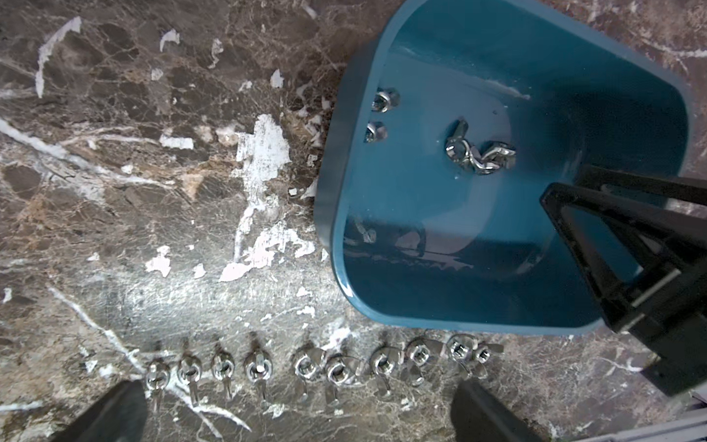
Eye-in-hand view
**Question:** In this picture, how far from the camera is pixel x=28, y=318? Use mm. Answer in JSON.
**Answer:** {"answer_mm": 161}

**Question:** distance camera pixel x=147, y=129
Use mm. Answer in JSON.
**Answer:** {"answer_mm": 165}

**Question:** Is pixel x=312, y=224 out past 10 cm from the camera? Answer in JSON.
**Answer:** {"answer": true}

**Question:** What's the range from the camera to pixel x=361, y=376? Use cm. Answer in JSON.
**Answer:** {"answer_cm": 28}

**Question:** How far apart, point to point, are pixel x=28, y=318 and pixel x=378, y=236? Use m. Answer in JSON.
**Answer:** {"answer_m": 0.22}

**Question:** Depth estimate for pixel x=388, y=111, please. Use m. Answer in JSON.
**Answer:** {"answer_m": 0.22}

